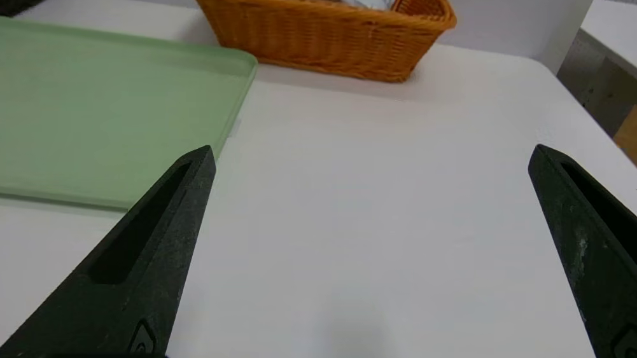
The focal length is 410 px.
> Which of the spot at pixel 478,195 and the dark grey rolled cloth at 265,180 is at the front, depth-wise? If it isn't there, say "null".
null
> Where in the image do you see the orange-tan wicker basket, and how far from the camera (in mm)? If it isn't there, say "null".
319,33, 441 millimetres
